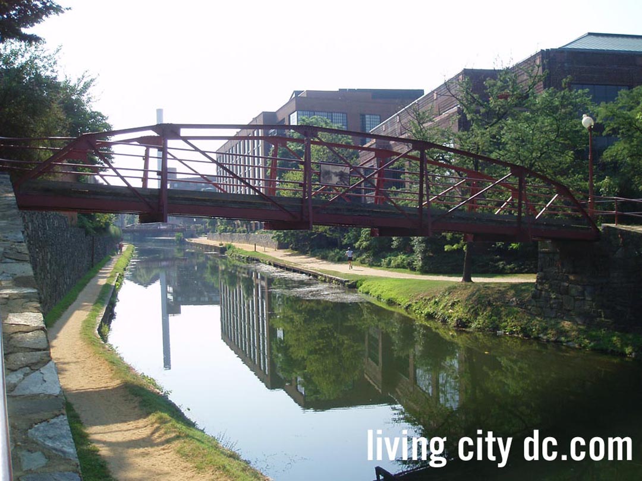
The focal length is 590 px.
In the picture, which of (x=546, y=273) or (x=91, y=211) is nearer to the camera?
(x=91, y=211)

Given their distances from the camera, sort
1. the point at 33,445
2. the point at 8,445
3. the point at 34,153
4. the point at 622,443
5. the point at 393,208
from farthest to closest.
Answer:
the point at 34,153 > the point at 393,208 > the point at 622,443 > the point at 33,445 > the point at 8,445

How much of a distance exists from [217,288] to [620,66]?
84.5 feet

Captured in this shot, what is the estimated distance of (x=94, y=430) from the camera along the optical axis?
8203mm

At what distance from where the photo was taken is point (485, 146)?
72.6 ft

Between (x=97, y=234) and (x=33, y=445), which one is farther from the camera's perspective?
(x=97, y=234)

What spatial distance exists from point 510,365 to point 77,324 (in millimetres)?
12153

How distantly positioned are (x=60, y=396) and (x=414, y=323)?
56.4 ft

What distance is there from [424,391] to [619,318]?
6.24 meters

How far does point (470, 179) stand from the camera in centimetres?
1445

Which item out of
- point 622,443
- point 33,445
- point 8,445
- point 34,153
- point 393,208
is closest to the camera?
point 8,445

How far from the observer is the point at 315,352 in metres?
17.7

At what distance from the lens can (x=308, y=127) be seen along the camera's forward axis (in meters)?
12.5

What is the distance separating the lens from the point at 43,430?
4184 mm

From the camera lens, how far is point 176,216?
12.5 m

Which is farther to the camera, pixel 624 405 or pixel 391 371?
pixel 391 371

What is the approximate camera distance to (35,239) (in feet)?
54.2

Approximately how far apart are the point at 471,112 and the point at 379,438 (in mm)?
16593

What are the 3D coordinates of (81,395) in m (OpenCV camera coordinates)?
(-3.99, 2.59, 9.86)

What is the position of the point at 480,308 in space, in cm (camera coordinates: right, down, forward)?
(517, 222, 1927)

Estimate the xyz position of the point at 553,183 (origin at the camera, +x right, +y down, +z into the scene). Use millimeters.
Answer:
(6275, -1531, 15961)

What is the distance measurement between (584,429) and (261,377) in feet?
25.8

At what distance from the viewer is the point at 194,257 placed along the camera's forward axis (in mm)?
69062
